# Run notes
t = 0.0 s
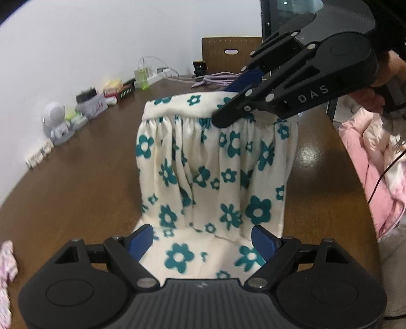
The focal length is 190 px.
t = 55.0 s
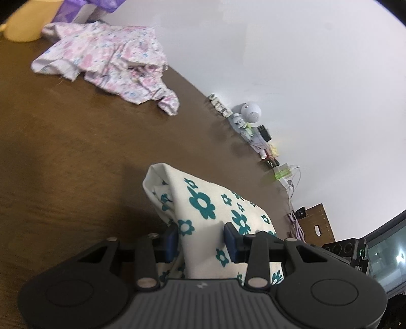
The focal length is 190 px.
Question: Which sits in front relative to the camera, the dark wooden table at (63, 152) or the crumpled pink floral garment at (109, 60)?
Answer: The dark wooden table.

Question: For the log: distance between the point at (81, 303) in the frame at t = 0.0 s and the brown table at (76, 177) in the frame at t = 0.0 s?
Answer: 35.5 cm.

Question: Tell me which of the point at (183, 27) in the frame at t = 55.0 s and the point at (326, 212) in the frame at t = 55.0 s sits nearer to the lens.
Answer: The point at (183, 27) in the frame at t = 55.0 s.

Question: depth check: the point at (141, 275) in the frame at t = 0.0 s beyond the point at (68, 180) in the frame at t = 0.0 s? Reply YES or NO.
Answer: NO.

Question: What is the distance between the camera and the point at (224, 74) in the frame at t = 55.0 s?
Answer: 59.3 cm.

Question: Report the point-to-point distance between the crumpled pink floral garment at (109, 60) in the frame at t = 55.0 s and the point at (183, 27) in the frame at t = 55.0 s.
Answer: 35.5 cm.

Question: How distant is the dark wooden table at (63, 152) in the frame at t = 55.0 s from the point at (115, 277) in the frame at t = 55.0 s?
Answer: 15.6 cm.

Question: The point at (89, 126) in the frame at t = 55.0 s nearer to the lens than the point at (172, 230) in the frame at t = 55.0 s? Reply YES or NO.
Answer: NO.

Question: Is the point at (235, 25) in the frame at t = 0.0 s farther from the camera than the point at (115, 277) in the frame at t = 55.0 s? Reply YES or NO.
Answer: YES.

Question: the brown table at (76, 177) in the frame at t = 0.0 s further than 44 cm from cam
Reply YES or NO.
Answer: NO.

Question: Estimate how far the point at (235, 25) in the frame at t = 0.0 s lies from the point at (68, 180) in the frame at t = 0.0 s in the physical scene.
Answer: 147.9 cm.

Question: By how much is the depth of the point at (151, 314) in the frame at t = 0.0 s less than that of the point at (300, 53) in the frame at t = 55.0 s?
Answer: 47.7 cm.

